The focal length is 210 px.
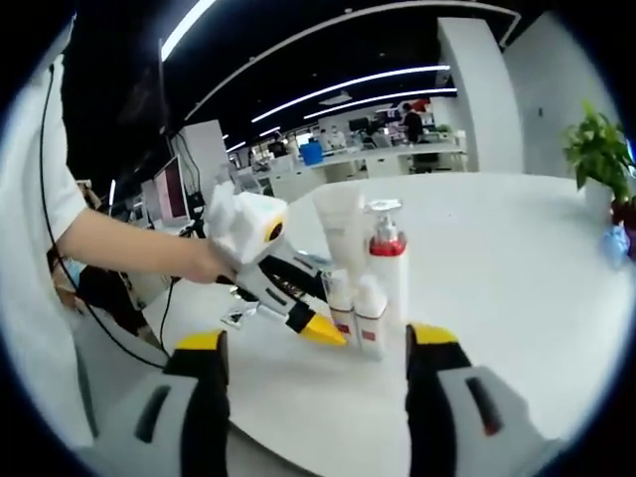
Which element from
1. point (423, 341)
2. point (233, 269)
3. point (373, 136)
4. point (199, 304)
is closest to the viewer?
point (423, 341)

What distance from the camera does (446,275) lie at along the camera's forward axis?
0.298 metres

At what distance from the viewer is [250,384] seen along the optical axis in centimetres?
21.2

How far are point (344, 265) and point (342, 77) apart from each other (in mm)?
4848

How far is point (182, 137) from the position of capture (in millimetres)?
3579

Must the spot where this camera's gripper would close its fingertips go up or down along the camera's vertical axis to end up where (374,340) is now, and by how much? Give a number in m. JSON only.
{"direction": "down", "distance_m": 0.053}

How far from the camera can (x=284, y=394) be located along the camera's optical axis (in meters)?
0.194

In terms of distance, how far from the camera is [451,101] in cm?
365.6

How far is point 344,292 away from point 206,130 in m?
5.167

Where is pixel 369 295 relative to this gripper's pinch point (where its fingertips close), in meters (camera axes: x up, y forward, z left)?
(0.003, 0.049, -0.036)

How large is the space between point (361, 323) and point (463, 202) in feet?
1.890

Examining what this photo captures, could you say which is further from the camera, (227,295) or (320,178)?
(320,178)

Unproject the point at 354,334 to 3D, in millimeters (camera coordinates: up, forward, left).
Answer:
(-107, 209, -42)

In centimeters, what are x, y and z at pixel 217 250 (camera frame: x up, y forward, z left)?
(-1.4, 19.6, 10.1)

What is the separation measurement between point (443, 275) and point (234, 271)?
319 mm

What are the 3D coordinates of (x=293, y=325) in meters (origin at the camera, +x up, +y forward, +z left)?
(-0.089, 0.196, 0.023)

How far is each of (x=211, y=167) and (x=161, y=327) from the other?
4.569 meters

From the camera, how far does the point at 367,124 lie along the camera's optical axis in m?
4.440

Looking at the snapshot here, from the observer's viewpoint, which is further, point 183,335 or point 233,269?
point 183,335

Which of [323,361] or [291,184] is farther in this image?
[291,184]

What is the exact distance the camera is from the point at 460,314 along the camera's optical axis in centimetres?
22.2

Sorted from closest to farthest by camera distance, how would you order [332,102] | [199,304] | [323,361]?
[323,361]
[199,304]
[332,102]

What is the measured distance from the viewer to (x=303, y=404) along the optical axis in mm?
176

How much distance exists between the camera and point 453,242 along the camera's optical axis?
14.64 inches

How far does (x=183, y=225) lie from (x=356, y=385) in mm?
708

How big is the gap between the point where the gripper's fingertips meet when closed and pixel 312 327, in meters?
0.077

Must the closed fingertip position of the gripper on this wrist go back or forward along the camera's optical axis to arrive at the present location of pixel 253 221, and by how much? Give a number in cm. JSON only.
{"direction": "forward", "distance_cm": 5.0}
